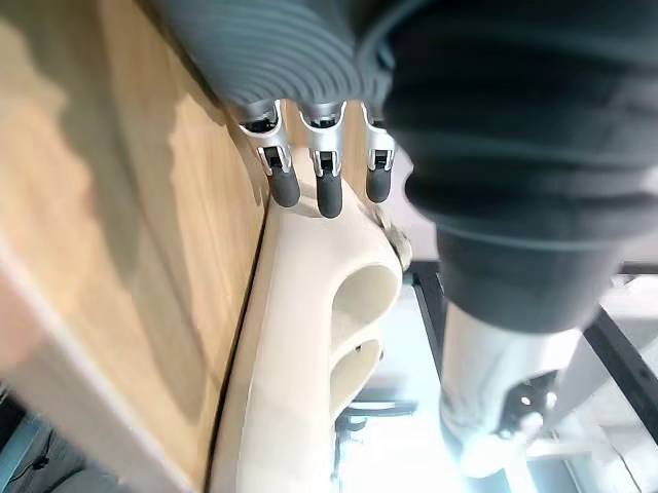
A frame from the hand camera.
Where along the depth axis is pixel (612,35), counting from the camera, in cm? 4.0 centimeters.
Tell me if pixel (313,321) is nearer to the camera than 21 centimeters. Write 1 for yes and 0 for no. 1
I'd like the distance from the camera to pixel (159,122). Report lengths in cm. 6.2 centimeters.
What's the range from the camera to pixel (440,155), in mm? 55 millimeters.
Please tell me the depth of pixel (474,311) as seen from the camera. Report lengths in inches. 2.7 inches.
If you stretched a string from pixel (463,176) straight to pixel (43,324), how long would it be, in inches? 2.5 inches.
